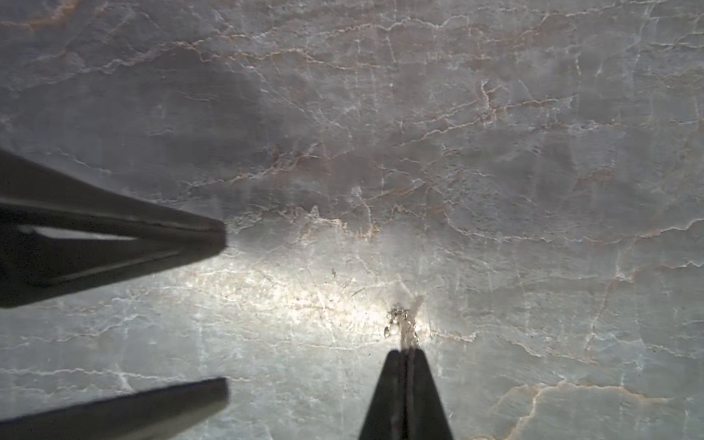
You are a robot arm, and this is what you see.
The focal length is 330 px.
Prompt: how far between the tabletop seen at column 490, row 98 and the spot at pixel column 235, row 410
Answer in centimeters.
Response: about 21.8 centimeters

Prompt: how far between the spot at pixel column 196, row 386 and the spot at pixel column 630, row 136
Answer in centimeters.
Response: about 22.5 centimeters

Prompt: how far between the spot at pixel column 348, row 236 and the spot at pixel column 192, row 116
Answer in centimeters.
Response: about 10.4 centimeters

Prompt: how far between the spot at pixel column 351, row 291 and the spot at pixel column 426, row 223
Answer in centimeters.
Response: about 5.5 centimeters

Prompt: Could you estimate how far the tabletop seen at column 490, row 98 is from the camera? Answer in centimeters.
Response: about 16.9 centimeters

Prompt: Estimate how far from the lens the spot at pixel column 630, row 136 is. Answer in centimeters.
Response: about 16.3 centimeters

